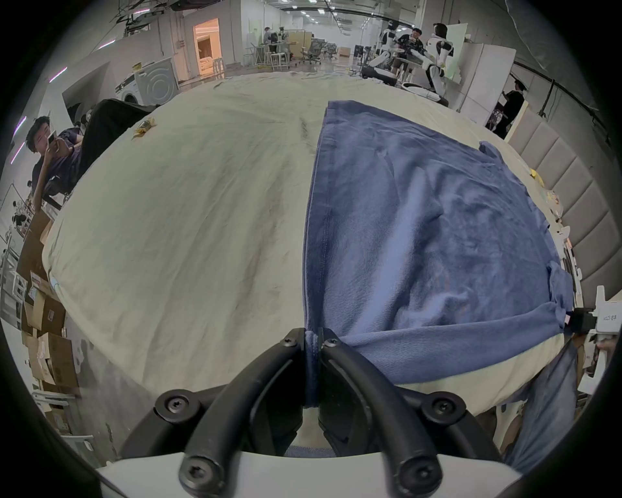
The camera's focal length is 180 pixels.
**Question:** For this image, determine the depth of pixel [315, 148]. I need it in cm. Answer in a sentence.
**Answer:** From the viewpoint of this photo, pixel [315, 148] is 22.9 centimetres away.

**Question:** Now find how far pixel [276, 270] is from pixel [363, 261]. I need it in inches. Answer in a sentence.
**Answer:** The distance separating pixel [363, 261] and pixel [276, 270] is roughly 3.0 inches.

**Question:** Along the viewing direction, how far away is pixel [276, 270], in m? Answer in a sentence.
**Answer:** Looking through the camera, pixel [276, 270] is about 0.157 metres away.

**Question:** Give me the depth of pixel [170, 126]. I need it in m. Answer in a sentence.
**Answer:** The estimated depth of pixel [170, 126] from the camera is 0.305 metres.

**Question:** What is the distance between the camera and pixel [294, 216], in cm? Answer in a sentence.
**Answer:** Looking through the camera, pixel [294, 216] is about 17.7 centimetres away.

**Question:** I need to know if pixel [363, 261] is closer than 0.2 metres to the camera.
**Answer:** Yes.

